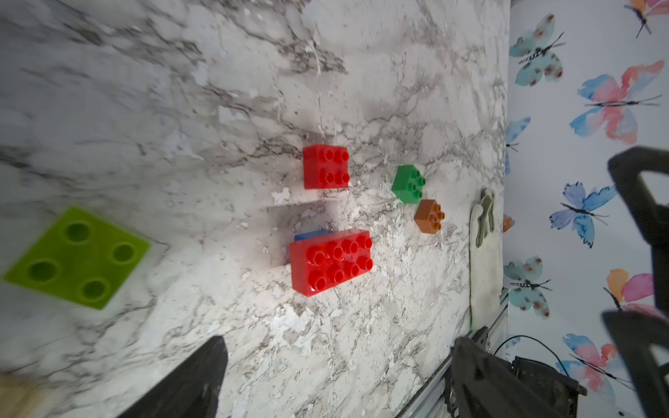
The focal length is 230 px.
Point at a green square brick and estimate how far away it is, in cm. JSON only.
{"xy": [409, 182], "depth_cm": 26.4}
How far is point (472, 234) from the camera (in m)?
0.454
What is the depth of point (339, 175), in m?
0.186
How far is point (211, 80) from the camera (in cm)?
14.4
